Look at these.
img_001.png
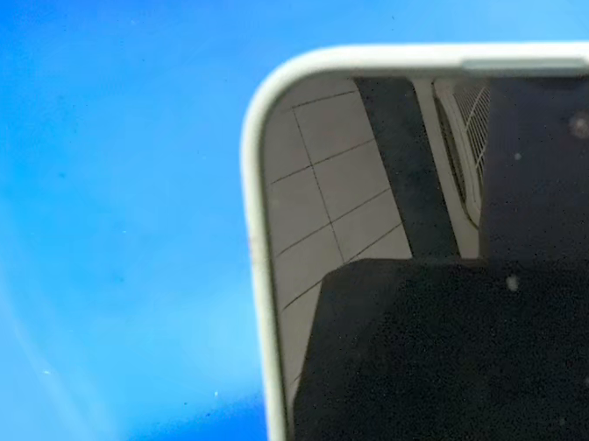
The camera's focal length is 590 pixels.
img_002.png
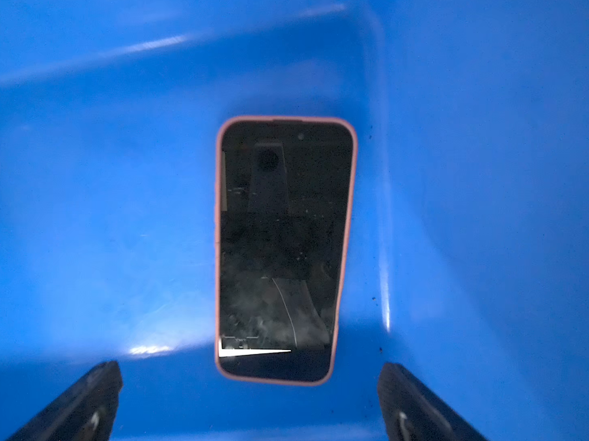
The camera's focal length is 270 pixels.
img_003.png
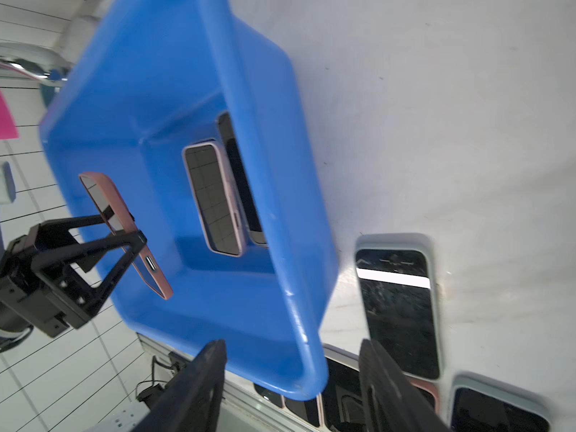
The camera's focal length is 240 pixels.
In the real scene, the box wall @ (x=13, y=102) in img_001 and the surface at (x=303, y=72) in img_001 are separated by 17 centimetres, point to point.
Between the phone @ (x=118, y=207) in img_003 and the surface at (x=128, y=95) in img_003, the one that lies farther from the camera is the surface at (x=128, y=95) in img_003.
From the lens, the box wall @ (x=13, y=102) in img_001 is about 23 centimetres away.
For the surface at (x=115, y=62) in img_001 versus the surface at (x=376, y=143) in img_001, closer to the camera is the surface at (x=376, y=143) in img_001.
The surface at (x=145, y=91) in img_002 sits 14 centimetres from the camera.
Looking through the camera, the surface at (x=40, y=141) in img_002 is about 14 centimetres away.
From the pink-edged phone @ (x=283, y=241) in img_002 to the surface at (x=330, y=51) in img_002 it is 10 centimetres.
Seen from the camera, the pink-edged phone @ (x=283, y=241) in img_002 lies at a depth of 16 centimetres.
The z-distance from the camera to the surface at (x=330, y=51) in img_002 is 15 centimetres.
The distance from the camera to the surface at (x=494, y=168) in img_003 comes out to 18 centimetres.
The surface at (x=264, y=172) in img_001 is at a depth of 9 centimetres.
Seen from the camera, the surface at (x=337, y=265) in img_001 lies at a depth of 9 centimetres.
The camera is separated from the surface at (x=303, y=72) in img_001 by 8 centimetres.
